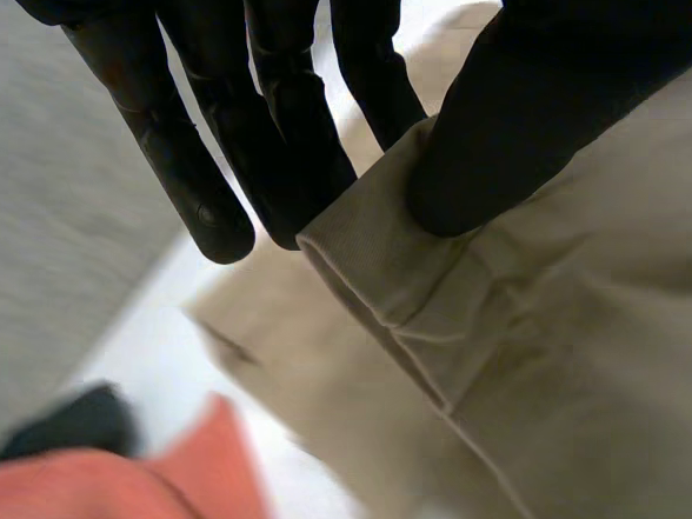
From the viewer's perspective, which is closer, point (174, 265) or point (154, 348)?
point (154, 348)

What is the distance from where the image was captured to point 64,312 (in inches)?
25.20

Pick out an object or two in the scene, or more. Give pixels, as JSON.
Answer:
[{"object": "beige garment", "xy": [441, 287]}]

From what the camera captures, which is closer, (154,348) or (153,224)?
(154,348)

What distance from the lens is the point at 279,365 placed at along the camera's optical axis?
1.210ft

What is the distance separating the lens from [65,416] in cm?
40.2

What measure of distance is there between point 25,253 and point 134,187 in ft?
0.556

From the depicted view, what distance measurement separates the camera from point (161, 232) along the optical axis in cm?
72.3

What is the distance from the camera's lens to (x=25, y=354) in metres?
0.613

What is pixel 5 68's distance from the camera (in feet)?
1.919

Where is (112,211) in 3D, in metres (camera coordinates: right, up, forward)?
(-0.342, 0.071, 0.675)

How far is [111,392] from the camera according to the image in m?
0.441

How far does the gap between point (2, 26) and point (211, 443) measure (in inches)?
23.39

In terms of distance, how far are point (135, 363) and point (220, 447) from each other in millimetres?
260

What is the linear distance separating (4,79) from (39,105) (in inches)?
1.77

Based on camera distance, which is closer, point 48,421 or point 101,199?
point 48,421

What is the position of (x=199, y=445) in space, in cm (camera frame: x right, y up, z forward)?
(-11.4, -14.4, 35.9)

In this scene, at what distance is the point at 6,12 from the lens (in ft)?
1.915
